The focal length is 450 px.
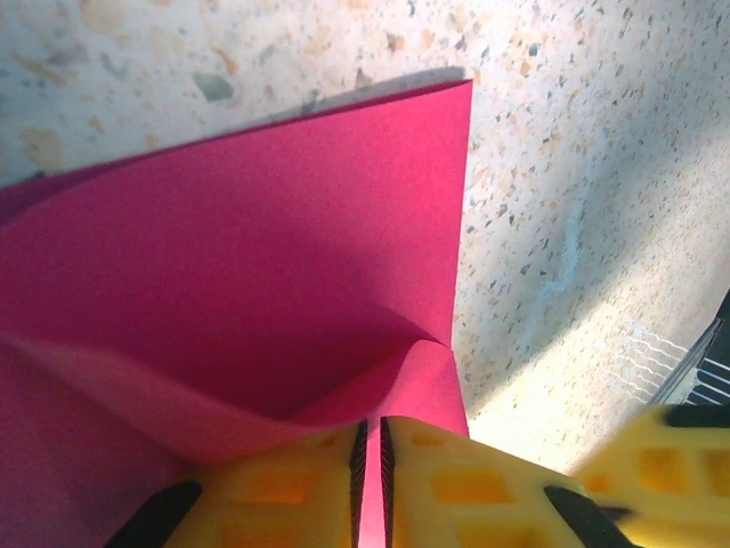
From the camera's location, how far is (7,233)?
40 mm

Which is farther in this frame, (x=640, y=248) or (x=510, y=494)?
(x=640, y=248)

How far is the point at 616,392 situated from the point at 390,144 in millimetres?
275

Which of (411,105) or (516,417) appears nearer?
(411,105)

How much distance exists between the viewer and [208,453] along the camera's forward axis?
0.066 meters

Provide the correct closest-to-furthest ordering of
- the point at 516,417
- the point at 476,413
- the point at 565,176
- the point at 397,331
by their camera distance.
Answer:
the point at 397,331 → the point at 565,176 → the point at 476,413 → the point at 516,417

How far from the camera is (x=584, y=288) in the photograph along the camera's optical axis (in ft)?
0.517

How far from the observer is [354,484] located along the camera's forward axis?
0.231 ft

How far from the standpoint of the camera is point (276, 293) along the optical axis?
0.064 meters

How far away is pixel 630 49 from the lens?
0.110 meters

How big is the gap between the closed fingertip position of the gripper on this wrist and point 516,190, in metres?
0.063

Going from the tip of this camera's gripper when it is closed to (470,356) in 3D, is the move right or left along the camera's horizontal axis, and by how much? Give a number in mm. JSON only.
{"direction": "right", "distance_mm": 27}

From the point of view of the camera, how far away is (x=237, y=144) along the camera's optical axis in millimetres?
52

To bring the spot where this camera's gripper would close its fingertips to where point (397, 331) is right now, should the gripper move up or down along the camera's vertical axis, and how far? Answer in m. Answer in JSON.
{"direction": "up", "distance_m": 0.023}

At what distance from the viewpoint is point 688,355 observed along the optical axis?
47.4cm

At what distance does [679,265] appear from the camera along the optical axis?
0.256 metres

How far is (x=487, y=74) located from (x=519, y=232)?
4.3 centimetres

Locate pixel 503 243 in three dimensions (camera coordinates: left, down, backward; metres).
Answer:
(-0.033, -0.007, -0.105)

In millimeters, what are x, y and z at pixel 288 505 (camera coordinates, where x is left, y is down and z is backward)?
(10, 30, -58)

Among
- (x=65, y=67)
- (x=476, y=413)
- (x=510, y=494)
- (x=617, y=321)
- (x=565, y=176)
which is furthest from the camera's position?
(x=617, y=321)

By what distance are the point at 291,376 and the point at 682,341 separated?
44.2cm

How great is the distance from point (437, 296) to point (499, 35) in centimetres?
4.9

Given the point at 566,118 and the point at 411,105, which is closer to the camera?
the point at 411,105

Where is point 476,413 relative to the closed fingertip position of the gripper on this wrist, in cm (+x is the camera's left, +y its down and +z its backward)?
(-3.3, 0.8, -4.2)

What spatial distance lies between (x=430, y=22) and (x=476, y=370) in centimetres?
8.9

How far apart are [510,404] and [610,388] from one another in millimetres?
147

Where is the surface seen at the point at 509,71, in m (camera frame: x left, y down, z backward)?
(-0.027, -0.037, -0.082)
